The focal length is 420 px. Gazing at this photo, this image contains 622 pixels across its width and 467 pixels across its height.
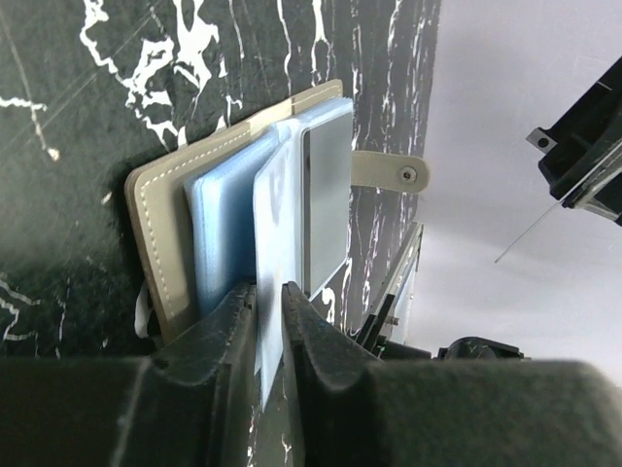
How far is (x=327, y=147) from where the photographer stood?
7.71 inches

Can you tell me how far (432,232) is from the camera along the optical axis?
0.697 meters

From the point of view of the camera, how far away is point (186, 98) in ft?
0.394

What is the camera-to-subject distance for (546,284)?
2.172 ft

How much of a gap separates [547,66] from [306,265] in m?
0.492

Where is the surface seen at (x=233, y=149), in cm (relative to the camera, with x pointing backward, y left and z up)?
(-14.1, 2.6, 2.8)

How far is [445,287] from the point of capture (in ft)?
2.404

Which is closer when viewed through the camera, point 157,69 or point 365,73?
point 157,69

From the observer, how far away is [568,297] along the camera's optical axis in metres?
0.658

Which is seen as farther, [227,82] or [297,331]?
[227,82]

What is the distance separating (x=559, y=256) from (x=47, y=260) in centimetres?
68.8

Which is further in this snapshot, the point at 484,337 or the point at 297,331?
the point at 484,337

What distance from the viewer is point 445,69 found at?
0.570 m

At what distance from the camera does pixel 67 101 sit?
8.5 cm

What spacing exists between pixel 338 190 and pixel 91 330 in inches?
5.83

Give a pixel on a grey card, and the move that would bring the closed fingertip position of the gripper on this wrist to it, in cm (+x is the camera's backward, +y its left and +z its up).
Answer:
(327, 199), offset (-6.1, -2.3, 3.6)

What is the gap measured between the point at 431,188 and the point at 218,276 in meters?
0.582

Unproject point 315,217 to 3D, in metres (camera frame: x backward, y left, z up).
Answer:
(-0.199, -0.002, 0.008)
